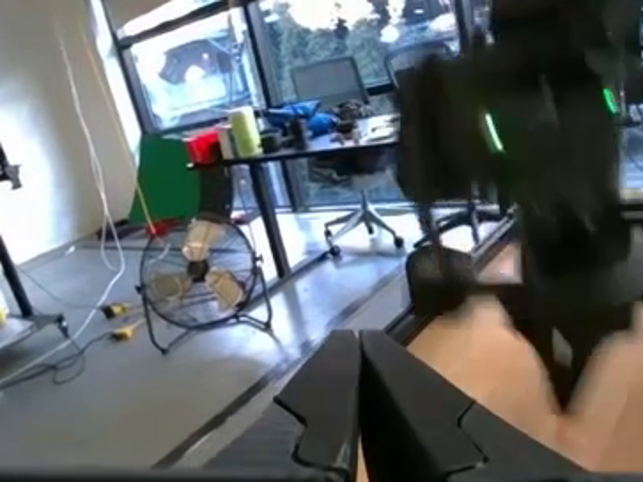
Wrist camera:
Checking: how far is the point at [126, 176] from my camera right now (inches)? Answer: 203.0 in
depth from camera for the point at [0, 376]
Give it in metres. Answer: 2.839 m
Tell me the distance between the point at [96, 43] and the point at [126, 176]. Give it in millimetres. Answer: 1159 mm
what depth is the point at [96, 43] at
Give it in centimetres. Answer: 492.9 cm
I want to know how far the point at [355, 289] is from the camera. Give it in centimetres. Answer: 288.4 cm
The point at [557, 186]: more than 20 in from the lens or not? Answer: no
